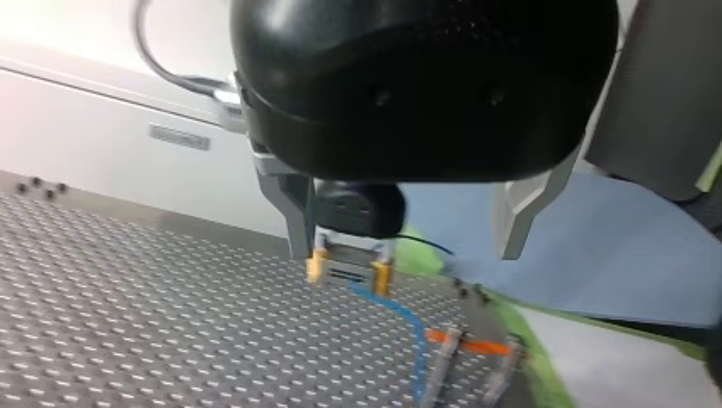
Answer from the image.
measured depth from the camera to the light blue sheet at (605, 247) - 886 mm
